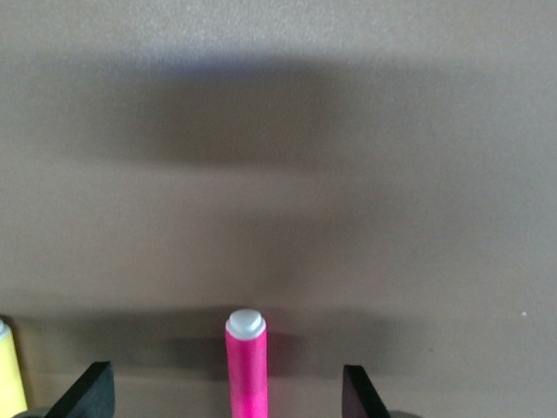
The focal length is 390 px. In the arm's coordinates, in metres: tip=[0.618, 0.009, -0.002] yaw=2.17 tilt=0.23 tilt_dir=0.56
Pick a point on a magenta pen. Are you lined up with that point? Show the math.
Magenta pen: at (247, 324)
Where the gripper would land: (231, 373)
Error right in the picture ~ 0.007 m
Error up in the picture ~ 0.028 m
Picture right, in the arm's axes = (cos(yaw), sin(yaw)) = (cos(2.17), sin(2.17)) = (-0.564, 0.826)
Picture up, in the arm's axes = (-sin(yaw), cos(yaw)) = (-0.826, -0.564)
Move = error right * picture right + error up * picture up = 0.007 * (-0.564, 0.826) + 0.028 * (-0.826, -0.564) = (-0.027, -0.010) m
New position = tip + move = (0.618, 0.009) + (-0.027, -0.010) = (0.591, -0.001) m
Length of the move = sqrt((-0.027)**2 + (-0.010)**2) = 0.029 m
Lined up (within 0.02 m)? 0.029 >= 0.02, so no
